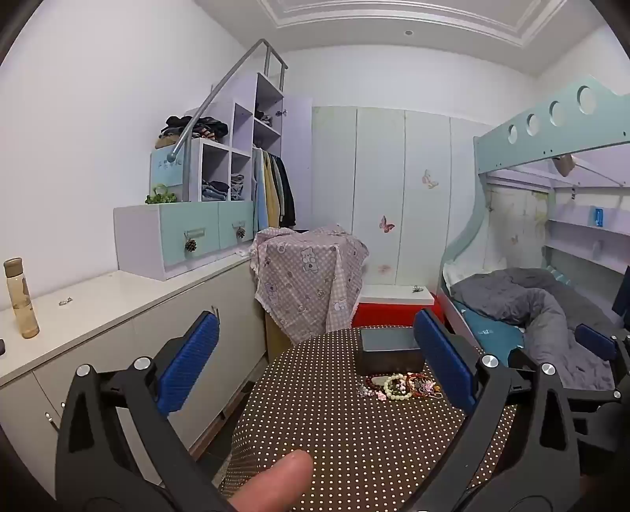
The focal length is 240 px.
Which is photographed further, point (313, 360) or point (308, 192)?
point (308, 192)

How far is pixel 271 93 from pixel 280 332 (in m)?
1.73

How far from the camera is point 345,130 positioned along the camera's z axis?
1791mm

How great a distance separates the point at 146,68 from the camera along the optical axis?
77.9 centimetres

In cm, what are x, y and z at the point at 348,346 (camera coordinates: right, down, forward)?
(7.9, 25.6, 56.4)

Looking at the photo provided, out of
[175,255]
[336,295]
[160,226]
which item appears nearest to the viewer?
[160,226]

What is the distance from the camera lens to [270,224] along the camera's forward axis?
1.49 meters

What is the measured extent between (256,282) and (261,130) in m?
1.07

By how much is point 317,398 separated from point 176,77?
1648mm

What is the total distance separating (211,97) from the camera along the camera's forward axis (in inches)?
37.53

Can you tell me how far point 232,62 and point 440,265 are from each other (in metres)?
2.40

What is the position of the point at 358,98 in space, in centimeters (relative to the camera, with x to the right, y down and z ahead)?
(34.9, -118.6, 172.4)

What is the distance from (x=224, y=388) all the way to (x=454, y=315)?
4.718 feet

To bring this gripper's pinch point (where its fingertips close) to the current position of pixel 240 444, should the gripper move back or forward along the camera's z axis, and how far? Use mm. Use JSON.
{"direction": "forward", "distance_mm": 131}

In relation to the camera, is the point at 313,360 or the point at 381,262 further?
the point at 381,262

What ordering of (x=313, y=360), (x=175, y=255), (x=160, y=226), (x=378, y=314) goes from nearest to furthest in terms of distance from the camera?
(x=313, y=360), (x=160, y=226), (x=175, y=255), (x=378, y=314)

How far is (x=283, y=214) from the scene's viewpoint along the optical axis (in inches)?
67.47

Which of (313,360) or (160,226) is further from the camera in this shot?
(160,226)

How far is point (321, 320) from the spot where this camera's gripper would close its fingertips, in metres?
1.19

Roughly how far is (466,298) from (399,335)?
1181 mm

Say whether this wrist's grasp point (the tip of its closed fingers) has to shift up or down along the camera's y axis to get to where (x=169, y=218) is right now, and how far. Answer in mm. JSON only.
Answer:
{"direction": "up", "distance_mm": 129}

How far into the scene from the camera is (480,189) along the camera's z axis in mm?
1606

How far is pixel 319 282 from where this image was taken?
125.2 cm

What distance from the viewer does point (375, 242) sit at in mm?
1892

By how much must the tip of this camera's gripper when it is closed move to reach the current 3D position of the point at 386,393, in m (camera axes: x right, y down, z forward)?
(0.132, 0.244, 0.247)

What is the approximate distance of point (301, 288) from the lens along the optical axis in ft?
4.21

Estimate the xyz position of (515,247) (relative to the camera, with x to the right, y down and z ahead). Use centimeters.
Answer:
(174.1, 3.3, 159.8)
